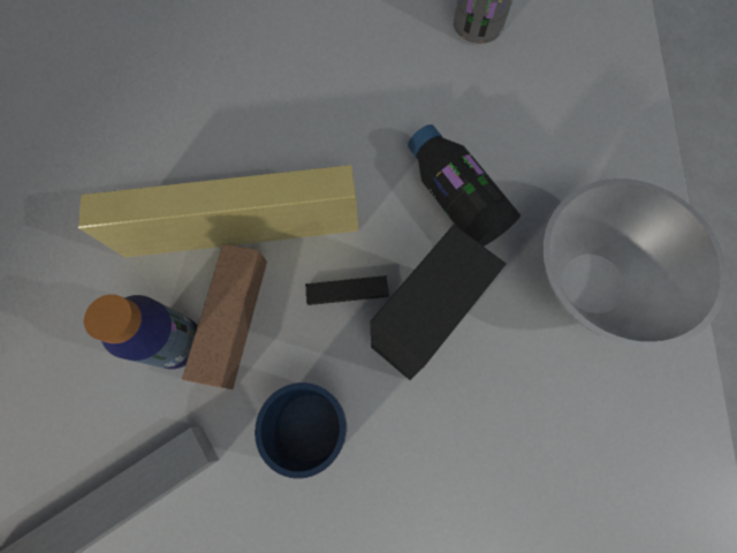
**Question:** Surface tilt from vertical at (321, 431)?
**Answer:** 90 degrees

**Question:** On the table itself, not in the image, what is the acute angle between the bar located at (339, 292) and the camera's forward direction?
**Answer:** 86 degrees

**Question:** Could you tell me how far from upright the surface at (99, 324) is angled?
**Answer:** 90 degrees

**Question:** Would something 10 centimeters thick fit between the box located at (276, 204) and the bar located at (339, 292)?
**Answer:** No

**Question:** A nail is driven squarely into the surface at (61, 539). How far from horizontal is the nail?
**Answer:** 90 degrees

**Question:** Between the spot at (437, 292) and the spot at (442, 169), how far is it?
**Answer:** 14 centimeters

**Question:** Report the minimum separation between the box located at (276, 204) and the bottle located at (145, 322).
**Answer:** 6 centimeters

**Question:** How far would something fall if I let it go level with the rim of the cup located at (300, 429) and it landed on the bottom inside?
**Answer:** 5 centimeters

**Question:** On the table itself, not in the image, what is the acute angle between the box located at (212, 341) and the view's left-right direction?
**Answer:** 79 degrees

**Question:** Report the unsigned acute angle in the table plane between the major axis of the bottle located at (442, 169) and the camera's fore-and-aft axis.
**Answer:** 31 degrees

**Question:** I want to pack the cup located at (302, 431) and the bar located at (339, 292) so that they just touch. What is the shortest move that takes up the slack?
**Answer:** 7 centimeters

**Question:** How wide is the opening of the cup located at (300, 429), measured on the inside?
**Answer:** 5 centimeters

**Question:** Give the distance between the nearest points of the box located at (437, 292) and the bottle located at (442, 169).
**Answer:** 4 centimeters

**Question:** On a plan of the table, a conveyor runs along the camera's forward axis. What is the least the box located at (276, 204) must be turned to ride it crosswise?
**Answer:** 7 degrees

